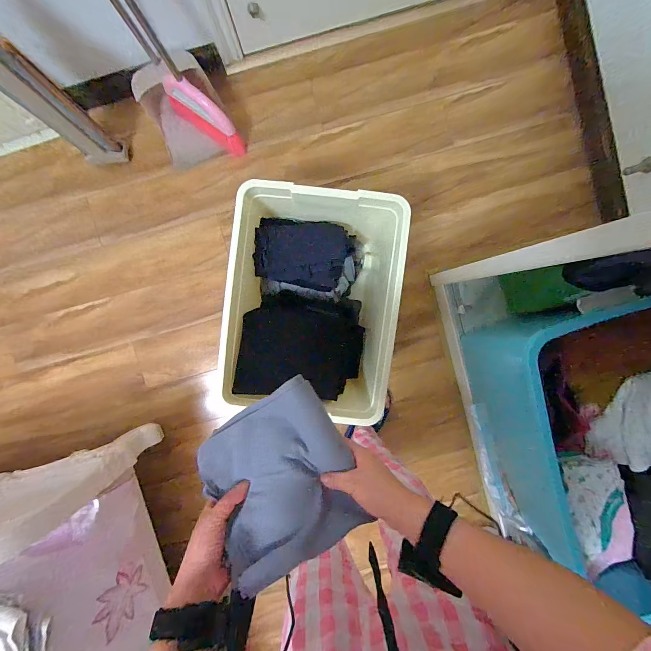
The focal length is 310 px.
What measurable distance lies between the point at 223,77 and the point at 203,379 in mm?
1018

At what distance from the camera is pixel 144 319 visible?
1148 millimetres

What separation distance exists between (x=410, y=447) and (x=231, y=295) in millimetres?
848

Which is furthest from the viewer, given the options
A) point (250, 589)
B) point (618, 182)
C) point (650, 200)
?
point (618, 182)

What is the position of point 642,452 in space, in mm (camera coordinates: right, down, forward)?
(678, 271, 652)

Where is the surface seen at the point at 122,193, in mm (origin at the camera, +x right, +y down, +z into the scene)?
(-715, -465, 1073)

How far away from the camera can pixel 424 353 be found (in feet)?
3.607

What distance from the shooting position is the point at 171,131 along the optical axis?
100.4 centimetres

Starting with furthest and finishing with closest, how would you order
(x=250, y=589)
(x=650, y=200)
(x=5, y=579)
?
(x=650, y=200)
(x=5, y=579)
(x=250, y=589)

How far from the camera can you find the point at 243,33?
935 millimetres

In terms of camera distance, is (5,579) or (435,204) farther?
(435,204)

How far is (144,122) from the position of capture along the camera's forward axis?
3.168 ft

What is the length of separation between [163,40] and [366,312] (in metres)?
0.995

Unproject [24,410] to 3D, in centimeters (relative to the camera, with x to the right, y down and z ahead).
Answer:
(-106.2, 30.0, 107.8)

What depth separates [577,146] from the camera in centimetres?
96.2

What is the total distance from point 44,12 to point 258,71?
0.554 m

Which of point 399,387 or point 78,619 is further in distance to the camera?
point 399,387

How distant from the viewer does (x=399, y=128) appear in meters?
1.071

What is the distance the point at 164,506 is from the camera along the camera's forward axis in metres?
1.029

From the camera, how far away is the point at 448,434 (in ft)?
3.516

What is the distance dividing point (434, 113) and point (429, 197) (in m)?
0.297

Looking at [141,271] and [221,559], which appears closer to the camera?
[221,559]

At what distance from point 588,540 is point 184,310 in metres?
1.273
